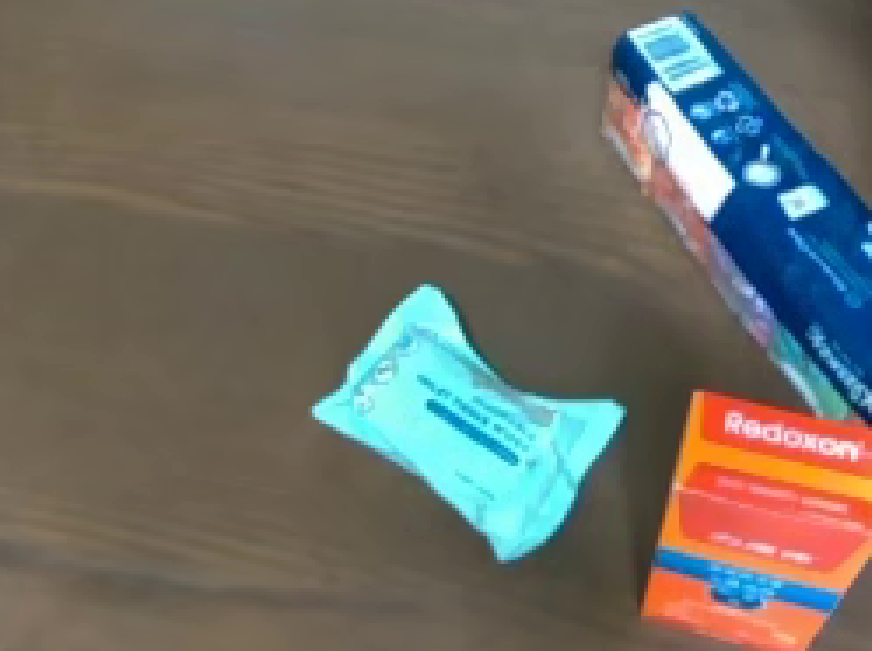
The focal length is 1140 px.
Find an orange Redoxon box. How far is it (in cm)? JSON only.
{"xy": [782, 488], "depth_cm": 36.3}
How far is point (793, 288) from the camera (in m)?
0.502
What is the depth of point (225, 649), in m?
0.476
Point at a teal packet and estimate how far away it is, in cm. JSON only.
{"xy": [502, 442], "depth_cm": 48.7}
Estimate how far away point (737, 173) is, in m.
0.530
